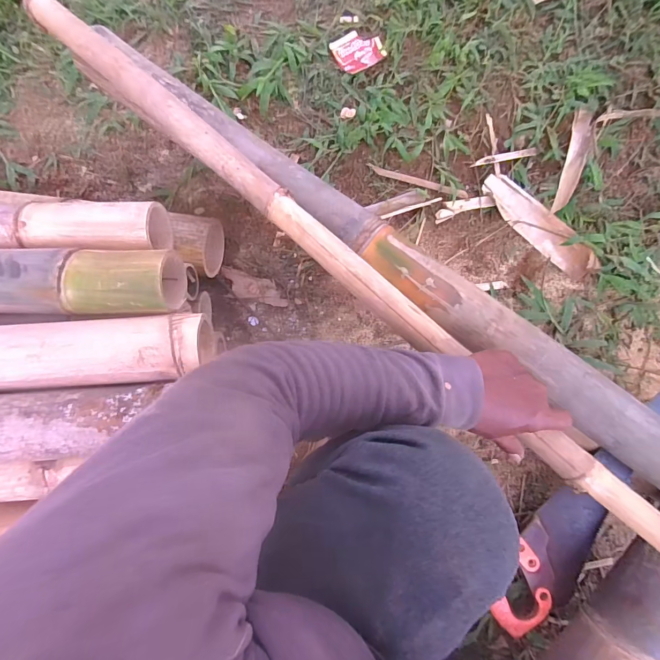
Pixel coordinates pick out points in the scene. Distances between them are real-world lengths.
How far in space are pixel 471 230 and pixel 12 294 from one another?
679 millimetres

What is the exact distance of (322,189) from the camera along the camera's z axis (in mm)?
512

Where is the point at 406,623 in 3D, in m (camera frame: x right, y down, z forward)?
(0.048, 0.184, 0.245)

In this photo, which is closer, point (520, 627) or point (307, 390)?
point (307, 390)

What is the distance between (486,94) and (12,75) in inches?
33.41

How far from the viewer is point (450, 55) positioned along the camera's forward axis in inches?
27.46

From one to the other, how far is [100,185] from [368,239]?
504 millimetres

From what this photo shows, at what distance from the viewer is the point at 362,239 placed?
495 millimetres

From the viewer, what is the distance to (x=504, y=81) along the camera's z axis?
0.71m

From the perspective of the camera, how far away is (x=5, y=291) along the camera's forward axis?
456 millimetres

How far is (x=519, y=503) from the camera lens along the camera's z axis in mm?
629

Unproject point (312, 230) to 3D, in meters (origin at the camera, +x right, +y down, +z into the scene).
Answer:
(-0.021, -0.119, 0.468)

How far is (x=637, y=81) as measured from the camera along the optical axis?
2.337ft

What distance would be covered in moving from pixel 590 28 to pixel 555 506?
0.85m

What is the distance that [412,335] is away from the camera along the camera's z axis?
1.452 feet

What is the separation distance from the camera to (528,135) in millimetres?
702

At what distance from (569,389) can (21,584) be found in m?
0.52

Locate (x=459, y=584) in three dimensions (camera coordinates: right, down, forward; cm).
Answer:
(7.8, 15.3, 23.5)

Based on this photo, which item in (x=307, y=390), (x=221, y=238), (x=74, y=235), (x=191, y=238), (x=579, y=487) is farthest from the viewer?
(x=221, y=238)

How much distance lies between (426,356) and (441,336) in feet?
0.26

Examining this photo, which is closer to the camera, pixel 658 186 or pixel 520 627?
pixel 520 627

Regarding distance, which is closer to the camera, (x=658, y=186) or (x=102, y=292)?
(x=102, y=292)

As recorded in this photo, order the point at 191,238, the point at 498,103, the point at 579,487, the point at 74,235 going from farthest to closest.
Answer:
the point at 498,103 → the point at 191,238 → the point at 74,235 → the point at 579,487
